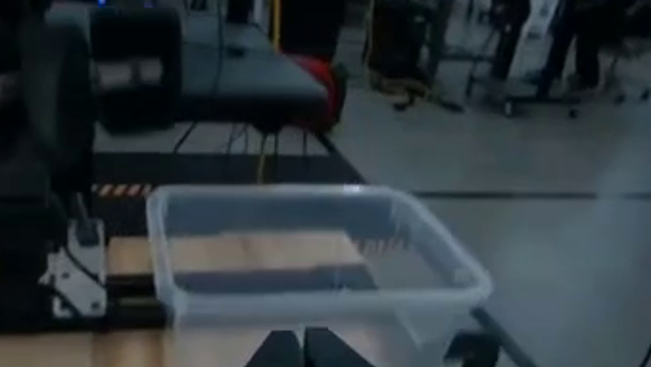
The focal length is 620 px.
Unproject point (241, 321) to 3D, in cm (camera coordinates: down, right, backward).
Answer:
(9.3, -5.7, -41.0)

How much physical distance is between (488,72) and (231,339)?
4.311 m

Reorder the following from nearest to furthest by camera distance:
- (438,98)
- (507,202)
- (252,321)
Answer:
(252,321) < (507,202) < (438,98)

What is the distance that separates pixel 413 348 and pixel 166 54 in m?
0.301

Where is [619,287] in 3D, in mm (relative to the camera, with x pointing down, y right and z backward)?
(396, 1081, -2498)

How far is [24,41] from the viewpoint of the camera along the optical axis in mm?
243

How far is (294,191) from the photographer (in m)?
0.547

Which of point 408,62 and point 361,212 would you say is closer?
point 361,212

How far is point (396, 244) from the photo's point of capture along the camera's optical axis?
0.581m

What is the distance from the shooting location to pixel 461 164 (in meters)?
3.388

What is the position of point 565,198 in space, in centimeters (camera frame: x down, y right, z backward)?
(8.5, 111.8, -318.6)

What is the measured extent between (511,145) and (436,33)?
3.120 ft

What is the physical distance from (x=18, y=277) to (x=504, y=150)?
11.126 ft

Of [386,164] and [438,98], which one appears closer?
[386,164]

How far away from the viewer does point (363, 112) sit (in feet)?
12.850

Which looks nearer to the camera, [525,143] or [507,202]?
[507,202]

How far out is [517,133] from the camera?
3.982 metres

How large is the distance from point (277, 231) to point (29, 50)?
36.4cm

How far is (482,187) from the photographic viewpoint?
3140mm

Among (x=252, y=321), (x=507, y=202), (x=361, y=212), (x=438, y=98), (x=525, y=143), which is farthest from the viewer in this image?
(x=438, y=98)

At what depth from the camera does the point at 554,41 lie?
430.7 cm

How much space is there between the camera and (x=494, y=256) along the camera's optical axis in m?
2.550

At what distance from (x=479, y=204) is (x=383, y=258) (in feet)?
7.996
